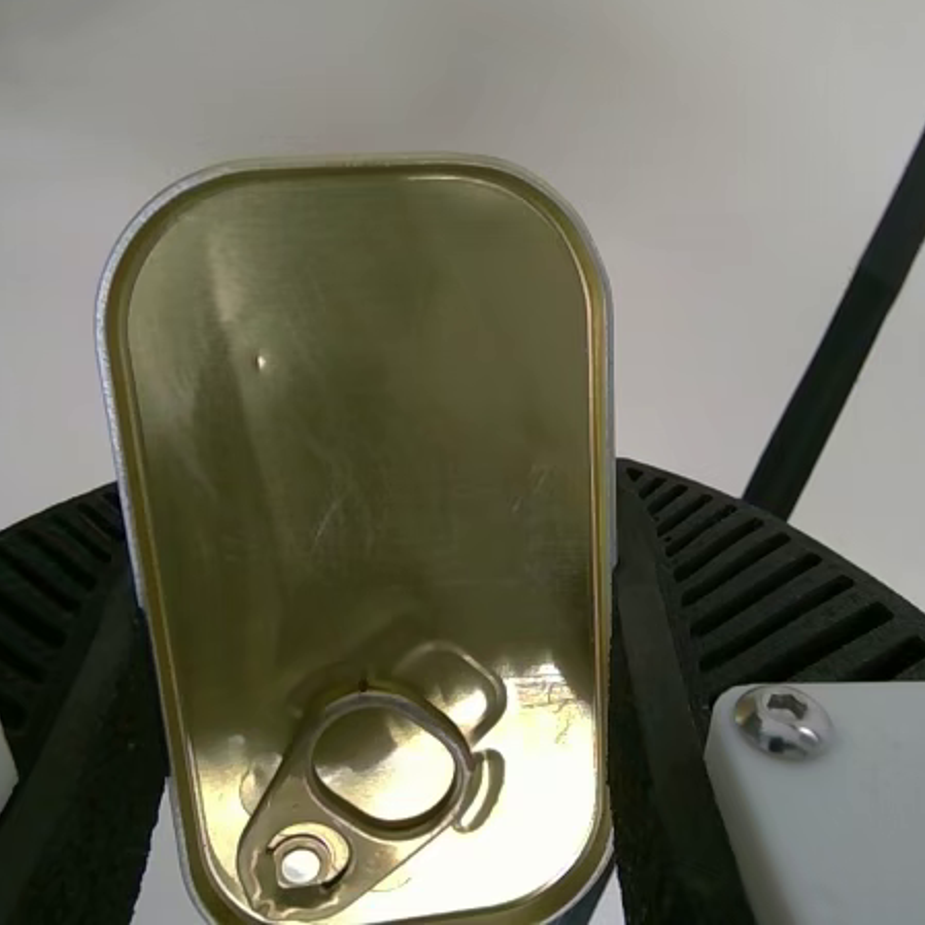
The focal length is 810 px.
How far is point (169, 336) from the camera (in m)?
0.084
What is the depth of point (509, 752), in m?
0.093
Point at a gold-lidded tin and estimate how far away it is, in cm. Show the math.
Location: (355, 349)
Endpoints: (132, 546), (610, 537)
Apparent span = sqrt((610 - 132)^2 + (546 - 537)^2) = 478 px
Actual span ≈ 5.2 cm
Distance = focal length * actual span / apparent span = 810 * 5.2 / 478 = 8.8 cm
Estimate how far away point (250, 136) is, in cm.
25.8
